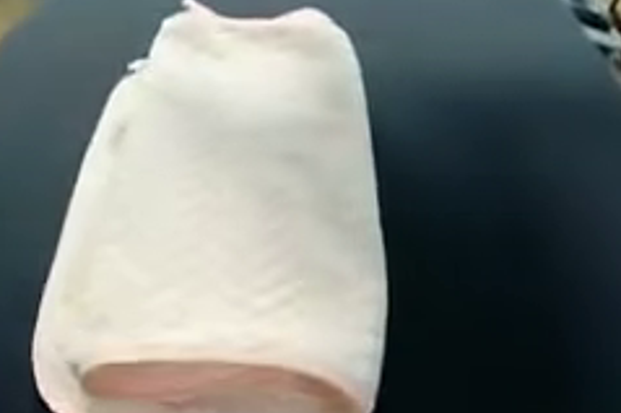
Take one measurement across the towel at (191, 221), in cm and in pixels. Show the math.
Actual size: about 20.5 cm
Opposite edges: (68, 211), (381, 237)
Size in pixels = sqrt((381 - 68)^2 + (237 - 211)^2) = 314 px
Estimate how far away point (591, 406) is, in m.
0.288
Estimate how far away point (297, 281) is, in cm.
29.3
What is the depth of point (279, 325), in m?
0.266
